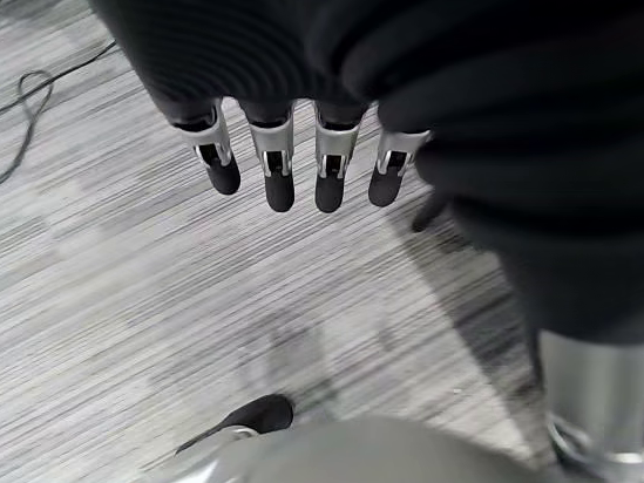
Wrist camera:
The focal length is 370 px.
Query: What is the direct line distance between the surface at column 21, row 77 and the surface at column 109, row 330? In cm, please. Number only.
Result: 52.7
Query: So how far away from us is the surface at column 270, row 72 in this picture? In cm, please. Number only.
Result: 6.4
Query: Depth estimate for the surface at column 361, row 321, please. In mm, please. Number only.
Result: 572
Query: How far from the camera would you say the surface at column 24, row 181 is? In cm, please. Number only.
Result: 64.8
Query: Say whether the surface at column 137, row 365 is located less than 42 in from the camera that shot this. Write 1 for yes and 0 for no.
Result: 1
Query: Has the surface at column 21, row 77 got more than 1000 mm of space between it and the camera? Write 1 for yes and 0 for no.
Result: 0
